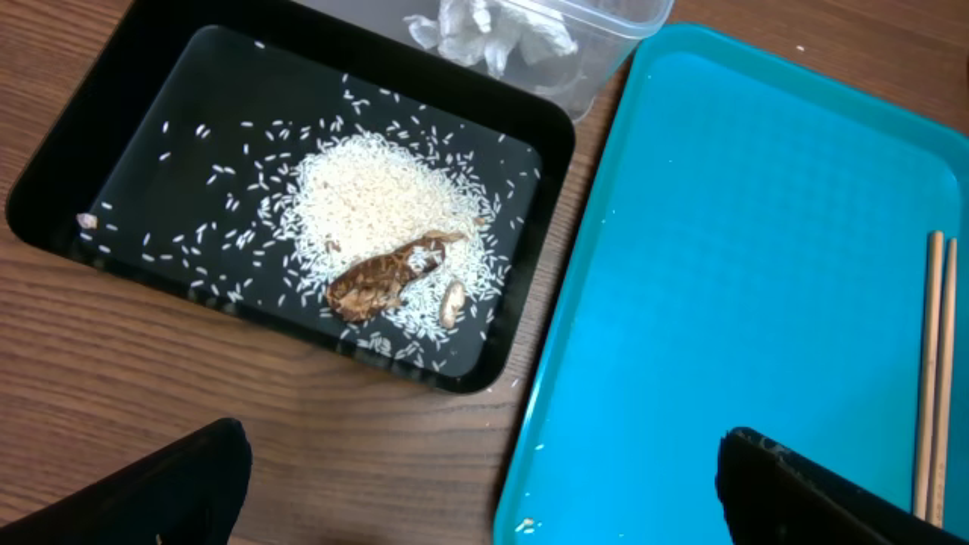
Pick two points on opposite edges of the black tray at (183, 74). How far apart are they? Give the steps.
Real span: about 26.9 cm
Opposite edges: (76, 94), (536, 255)
Span in the image = sqrt((536 - 76)^2 + (255 - 94)^2) = 487 px
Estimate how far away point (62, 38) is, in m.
0.308
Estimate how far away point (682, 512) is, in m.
0.300
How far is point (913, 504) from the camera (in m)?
0.321
